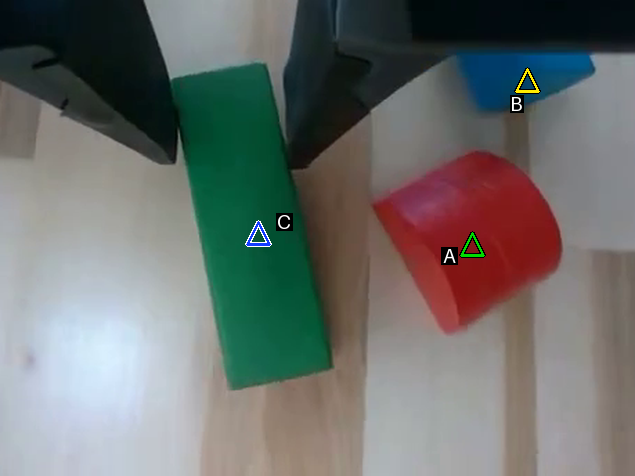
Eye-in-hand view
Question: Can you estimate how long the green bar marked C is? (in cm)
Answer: 7.3 cm

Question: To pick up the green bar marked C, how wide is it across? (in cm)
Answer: 2.4 cm

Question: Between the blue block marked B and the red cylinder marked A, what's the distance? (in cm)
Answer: 4.4 cm

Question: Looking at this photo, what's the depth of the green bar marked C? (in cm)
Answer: 10.2 cm

